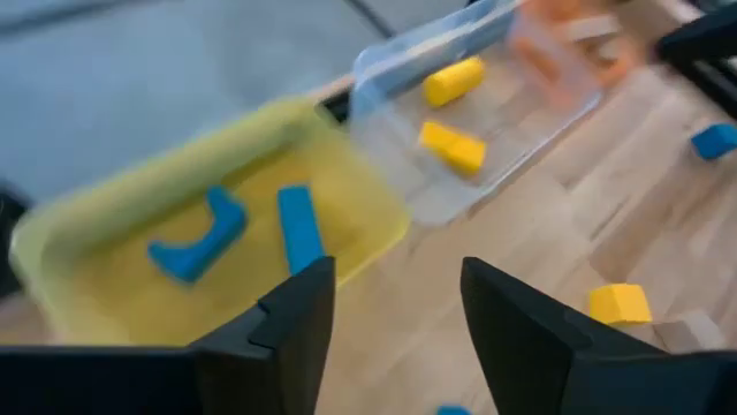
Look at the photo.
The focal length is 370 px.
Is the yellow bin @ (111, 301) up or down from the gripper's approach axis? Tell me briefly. Move down.
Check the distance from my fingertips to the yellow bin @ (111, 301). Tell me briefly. Around 22.1 cm to the yellow bin.
